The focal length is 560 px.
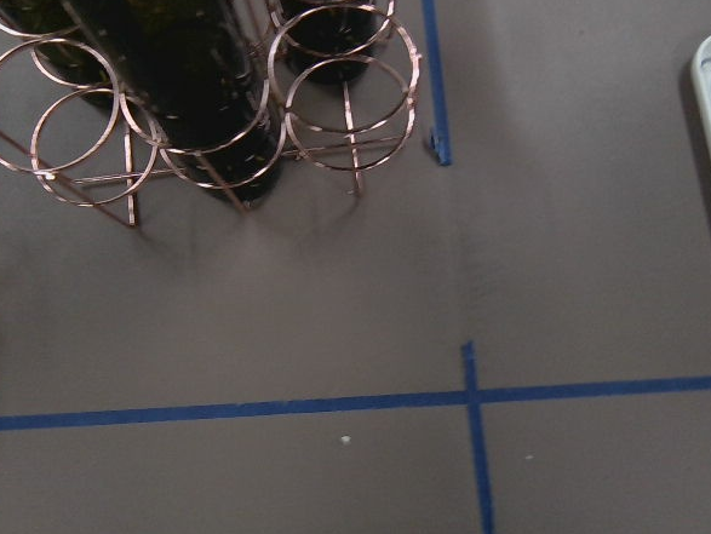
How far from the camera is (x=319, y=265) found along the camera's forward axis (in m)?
0.420

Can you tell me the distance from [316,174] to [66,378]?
0.782ft

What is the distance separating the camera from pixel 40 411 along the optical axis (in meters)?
0.404

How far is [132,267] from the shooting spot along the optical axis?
16.69 inches

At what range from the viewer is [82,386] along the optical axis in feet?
1.334

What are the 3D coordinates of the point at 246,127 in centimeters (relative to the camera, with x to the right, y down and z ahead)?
(-6.5, -8.4, 34.0)

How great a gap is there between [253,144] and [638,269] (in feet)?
0.946

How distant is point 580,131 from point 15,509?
1.636 feet

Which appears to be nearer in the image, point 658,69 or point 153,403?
point 153,403

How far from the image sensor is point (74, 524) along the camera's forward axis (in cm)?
38.7

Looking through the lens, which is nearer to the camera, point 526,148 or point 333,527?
point 333,527

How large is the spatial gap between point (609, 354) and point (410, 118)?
9.00 inches

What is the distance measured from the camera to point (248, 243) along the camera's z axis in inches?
16.73

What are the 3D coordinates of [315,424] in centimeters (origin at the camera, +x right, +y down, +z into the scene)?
(-2.8, 11.1, 39.6)

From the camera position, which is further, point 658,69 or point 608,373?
point 658,69

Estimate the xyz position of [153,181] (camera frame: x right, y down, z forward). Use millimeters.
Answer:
(-157, -67, 437)

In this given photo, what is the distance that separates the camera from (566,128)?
438mm

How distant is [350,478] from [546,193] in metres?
0.254

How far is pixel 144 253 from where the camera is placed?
0.425 meters

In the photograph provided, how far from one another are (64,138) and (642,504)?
1.654ft

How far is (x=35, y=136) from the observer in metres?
0.443

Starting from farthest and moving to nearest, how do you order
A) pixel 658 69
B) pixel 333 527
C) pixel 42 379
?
pixel 658 69
pixel 42 379
pixel 333 527

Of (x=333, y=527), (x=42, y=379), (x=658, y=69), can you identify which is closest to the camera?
(x=333, y=527)
